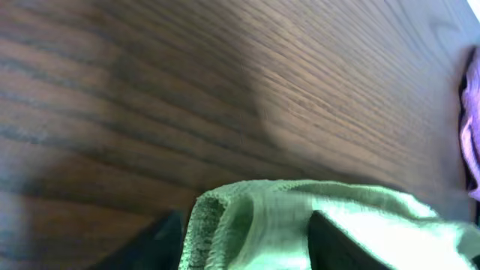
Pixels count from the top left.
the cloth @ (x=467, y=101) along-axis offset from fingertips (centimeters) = 24.6
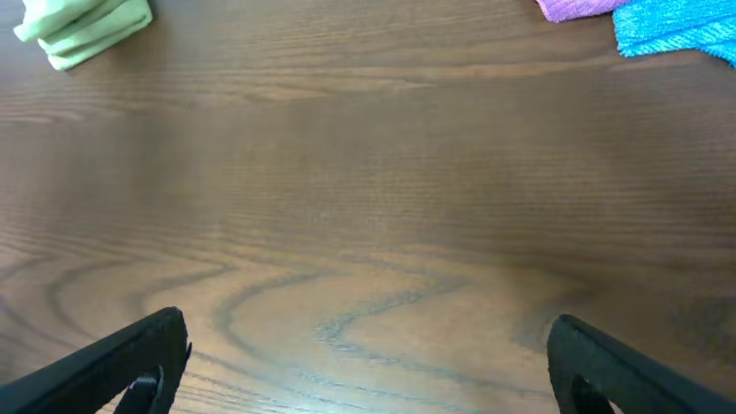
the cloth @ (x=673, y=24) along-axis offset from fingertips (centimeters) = 23.7
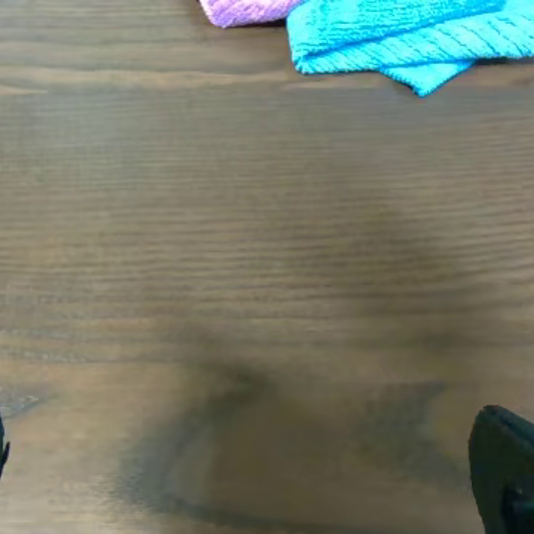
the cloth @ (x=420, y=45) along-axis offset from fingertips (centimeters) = 23.7
